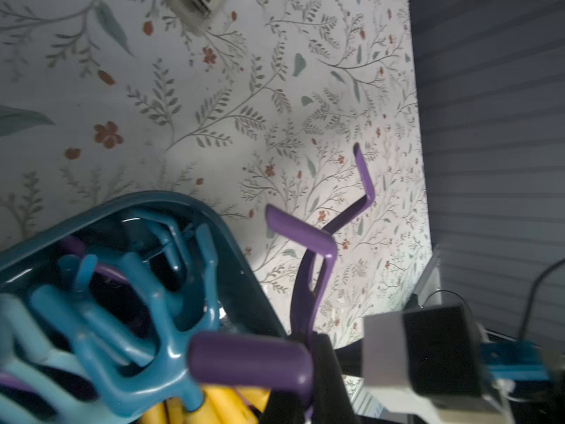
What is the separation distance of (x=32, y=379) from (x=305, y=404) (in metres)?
0.150

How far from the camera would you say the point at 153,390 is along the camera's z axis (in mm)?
139

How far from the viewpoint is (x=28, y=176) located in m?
0.154

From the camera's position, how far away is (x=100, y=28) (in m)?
0.171

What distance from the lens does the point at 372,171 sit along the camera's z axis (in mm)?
407

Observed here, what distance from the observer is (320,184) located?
12.67 inches

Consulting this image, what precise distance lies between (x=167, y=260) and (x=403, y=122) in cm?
49.8

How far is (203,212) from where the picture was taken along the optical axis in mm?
158

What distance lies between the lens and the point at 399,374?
0.095 metres

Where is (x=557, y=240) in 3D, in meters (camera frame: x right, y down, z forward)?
(0.620, 0.061, 0.477)

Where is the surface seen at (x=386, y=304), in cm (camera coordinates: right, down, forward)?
(21.5, 17.7, 46.8)

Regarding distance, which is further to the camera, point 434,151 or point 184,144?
point 434,151

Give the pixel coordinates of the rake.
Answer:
[314, 257]

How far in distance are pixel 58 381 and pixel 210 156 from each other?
0.545 ft

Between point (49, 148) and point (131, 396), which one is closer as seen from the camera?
point (131, 396)

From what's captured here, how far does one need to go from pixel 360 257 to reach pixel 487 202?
416 mm

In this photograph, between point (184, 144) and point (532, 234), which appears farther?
point (532, 234)

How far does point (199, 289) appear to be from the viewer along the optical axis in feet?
0.552
